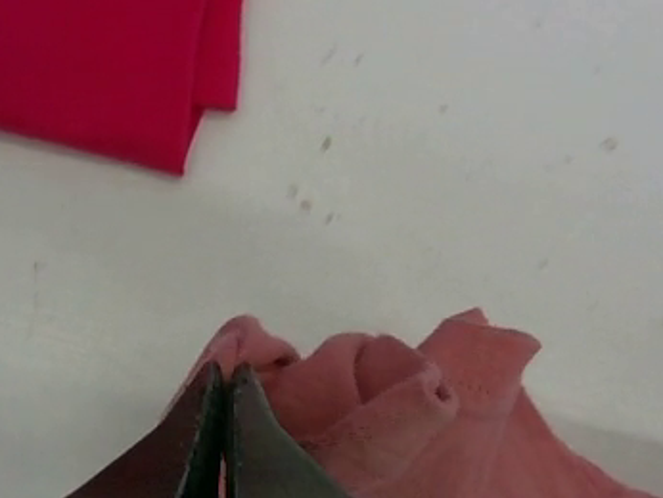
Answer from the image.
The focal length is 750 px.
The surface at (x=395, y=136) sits 42 centimetres from the camera.
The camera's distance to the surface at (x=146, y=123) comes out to 37 centimetres.
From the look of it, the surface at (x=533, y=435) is 37 centimetres from the camera.
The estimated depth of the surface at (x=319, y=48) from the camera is 43 centimetres.
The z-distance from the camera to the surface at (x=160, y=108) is 38 centimetres.
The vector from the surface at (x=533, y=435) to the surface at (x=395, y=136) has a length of 17 centimetres.
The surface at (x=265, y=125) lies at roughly 41 centimetres from the camera.
